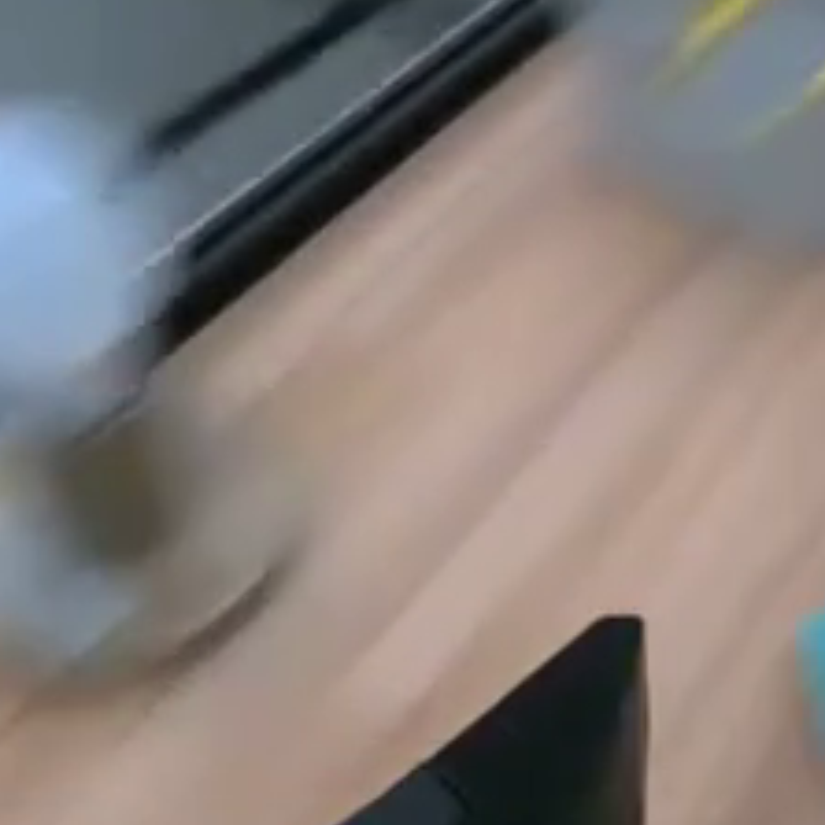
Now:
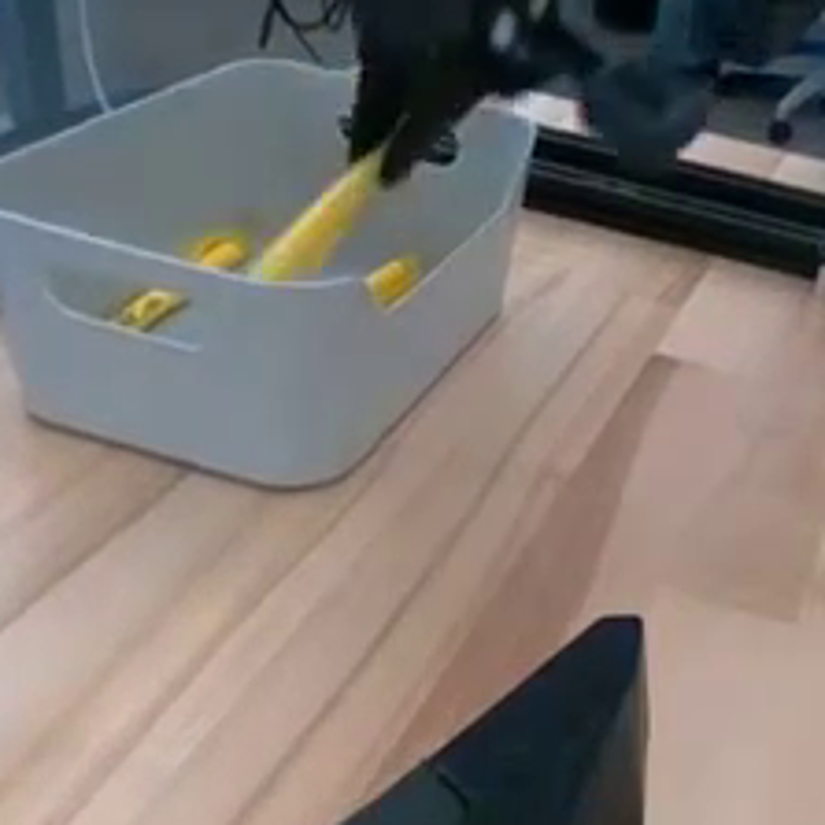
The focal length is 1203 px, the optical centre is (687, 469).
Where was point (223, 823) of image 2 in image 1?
[788, 551]
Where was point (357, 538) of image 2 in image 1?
out of view
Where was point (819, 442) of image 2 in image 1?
out of view
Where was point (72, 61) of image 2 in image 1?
out of view
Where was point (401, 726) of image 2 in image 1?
out of view
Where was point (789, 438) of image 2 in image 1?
out of view
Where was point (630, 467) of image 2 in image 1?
out of view
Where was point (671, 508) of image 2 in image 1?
out of view
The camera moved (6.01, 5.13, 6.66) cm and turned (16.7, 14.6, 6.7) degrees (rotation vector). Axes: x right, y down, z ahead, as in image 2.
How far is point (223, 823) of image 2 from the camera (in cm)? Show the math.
In image 1: (788, 551)
Lens distortion: small
Without the rotation = (788, 551) rotated by (-16.7, -14.6, -6.7) degrees = (506, 930)
Shift in x = 506 - 223 = 283 px
Pixels from centre = 506 - 687 = -181 px
Depth = (focal length * move right - pixels from centre * move ahead) / shift = (1203 * 6.01 - (-181) * 6.66) / 283 = (7230.03 - (-1205.46)) / 283 = 8435.49 / 283 = 29.8 cm
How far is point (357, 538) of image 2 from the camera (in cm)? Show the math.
In image 1: out of view, so can't triangulate
Estimated depth ≈ 39.1 cm
